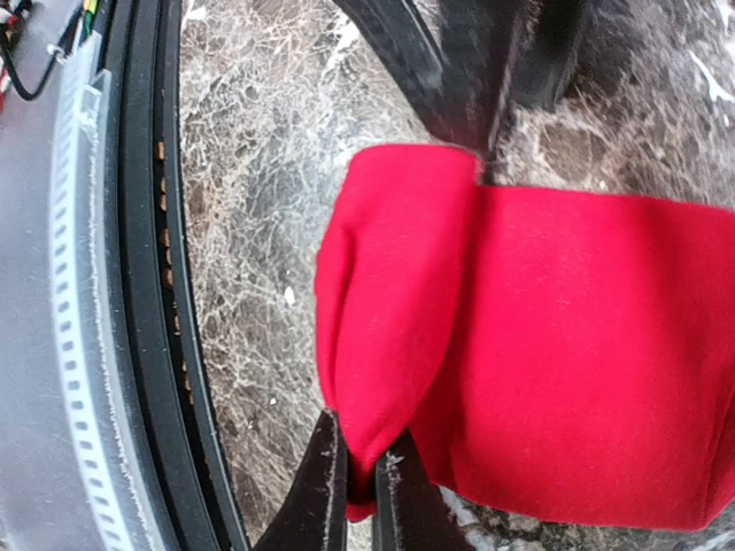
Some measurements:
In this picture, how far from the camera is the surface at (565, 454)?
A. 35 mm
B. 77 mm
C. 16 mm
B
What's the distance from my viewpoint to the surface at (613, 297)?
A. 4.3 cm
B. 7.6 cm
B
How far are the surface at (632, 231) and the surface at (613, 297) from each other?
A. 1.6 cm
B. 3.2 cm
A
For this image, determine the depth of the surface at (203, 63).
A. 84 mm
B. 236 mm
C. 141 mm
C
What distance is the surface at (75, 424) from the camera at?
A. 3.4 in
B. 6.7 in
B
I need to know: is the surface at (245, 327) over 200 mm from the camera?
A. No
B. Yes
A
